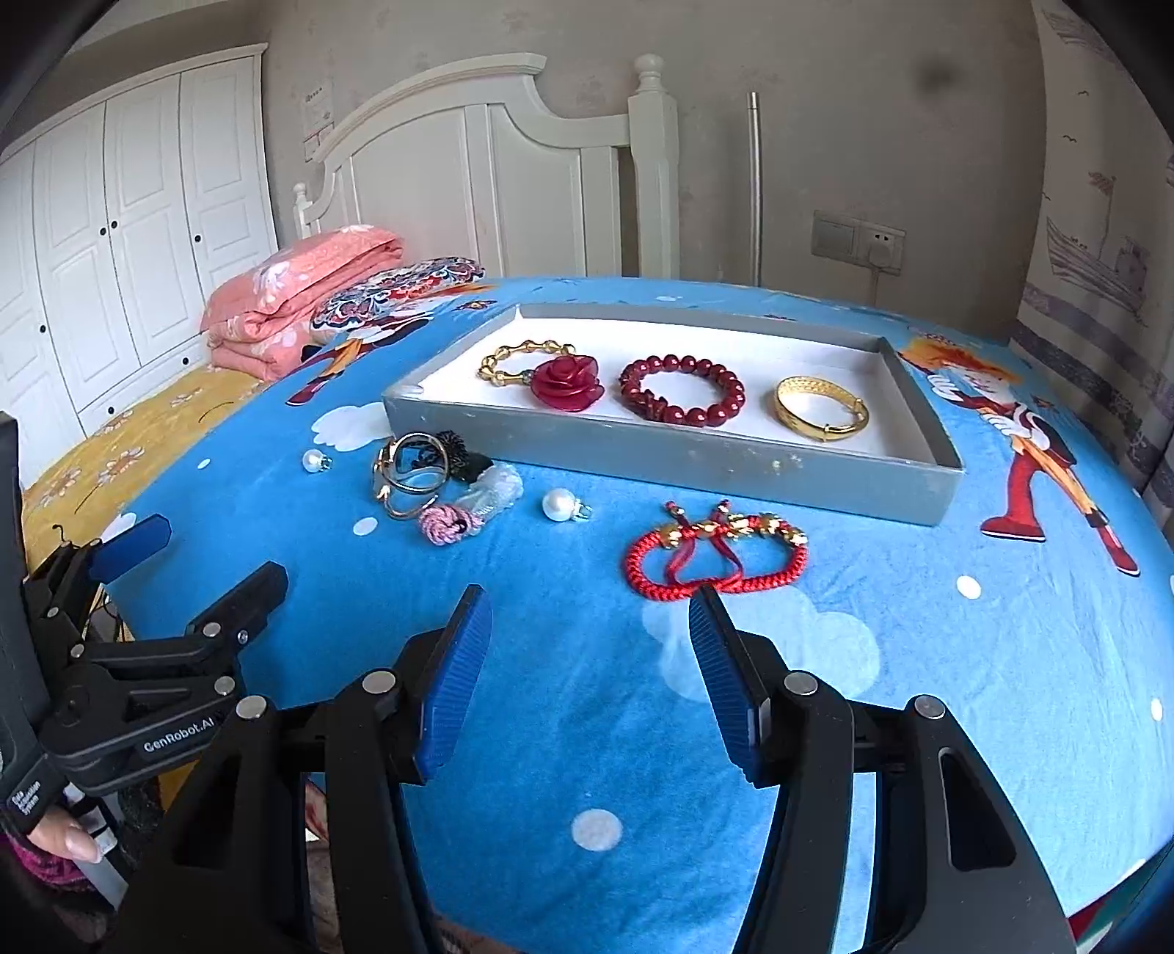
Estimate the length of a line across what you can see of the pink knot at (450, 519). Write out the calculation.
Actual size ≈ 2.0 cm
Edges: (423, 536), (466, 510)
Apparent size = √((466 − 423)² + (536 − 510)²) = 50 px
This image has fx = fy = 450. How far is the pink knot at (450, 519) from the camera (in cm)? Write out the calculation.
Depth = focal length × actual size ÷ apparent size = 450 × 2.0 ÷ 50 = 18.0 cm
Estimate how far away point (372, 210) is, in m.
1.130
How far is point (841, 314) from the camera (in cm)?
42.3
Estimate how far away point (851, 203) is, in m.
0.599
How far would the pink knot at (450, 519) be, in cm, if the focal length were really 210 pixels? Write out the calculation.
Depth = focal length × actual size ÷ apparent size = 210 × 2.0 ÷ 50 = 8.4 cm
